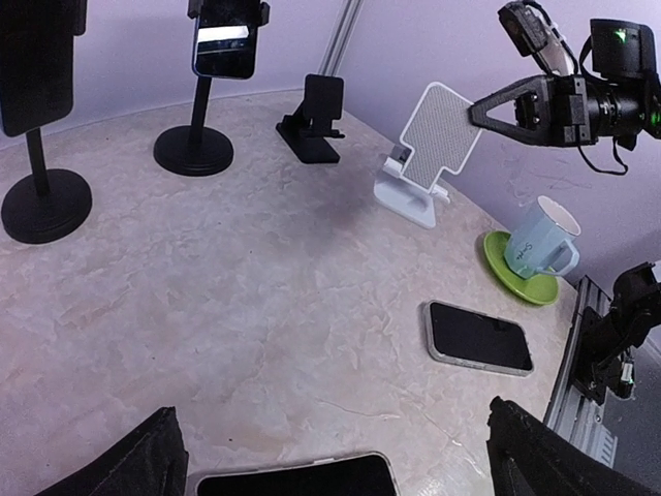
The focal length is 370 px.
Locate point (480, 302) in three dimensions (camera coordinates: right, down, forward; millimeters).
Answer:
(193, 70, 443)

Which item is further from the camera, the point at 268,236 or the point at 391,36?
the point at 391,36

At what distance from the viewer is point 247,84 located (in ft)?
2.228

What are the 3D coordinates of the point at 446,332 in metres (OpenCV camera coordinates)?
(0.123, 0.090, 0.371)

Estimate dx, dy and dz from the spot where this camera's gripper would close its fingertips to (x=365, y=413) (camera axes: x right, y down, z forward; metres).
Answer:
(0.027, 0.090, 0.194)

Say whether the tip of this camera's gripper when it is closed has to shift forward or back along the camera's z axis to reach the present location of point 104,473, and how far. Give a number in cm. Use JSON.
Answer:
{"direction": "back", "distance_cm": 3.8}

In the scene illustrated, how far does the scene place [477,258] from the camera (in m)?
0.509

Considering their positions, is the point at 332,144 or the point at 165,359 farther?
the point at 332,144

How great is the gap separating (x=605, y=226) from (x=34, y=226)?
0.857 metres

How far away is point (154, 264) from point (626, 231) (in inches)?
29.50

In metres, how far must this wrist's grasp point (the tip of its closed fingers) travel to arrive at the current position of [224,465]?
0.183

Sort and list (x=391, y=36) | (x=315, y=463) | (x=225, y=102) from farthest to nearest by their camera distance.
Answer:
(x=391, y=36) > (x=225, y=102) > (x=315, y=463)

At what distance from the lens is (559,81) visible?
0.852ft

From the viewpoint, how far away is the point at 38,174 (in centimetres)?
28.4

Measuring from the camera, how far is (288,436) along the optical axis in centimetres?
25.5

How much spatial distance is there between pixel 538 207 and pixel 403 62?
44.1cm

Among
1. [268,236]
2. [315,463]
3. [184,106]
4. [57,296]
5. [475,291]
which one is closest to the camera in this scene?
[315,463]

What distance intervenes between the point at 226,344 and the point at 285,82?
0.644m

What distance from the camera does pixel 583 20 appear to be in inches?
17.23

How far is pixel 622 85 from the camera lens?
0.851 feet

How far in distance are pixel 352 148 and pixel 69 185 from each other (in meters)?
0.456

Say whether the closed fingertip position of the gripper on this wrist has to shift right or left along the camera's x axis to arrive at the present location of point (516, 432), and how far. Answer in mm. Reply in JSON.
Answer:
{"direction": "right", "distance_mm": 46}

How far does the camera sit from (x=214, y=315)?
31.0 cm

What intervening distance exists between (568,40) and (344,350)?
628 mm

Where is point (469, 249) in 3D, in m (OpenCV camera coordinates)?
(0.207, 0.002, 0.521)

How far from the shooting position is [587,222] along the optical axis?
22.60 inches

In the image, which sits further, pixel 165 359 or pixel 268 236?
pixel 268 236
